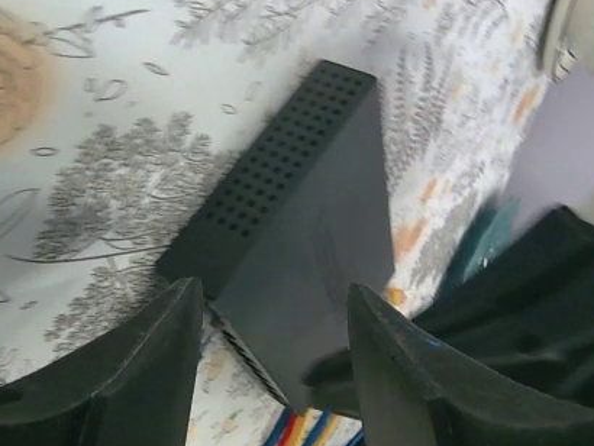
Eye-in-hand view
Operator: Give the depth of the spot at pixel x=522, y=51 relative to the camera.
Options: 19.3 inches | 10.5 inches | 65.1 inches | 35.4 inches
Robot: 19.3 inches
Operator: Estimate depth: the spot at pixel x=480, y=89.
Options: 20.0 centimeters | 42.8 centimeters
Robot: 42.8 centimeters
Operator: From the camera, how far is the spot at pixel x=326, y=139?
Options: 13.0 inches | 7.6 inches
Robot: 7.6 inches
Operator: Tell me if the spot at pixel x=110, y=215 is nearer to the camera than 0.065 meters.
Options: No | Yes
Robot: No
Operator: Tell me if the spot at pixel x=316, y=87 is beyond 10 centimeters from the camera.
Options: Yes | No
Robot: Yes
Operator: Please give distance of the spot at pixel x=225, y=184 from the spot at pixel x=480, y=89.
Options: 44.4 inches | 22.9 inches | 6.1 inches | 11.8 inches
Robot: 11.8 inches
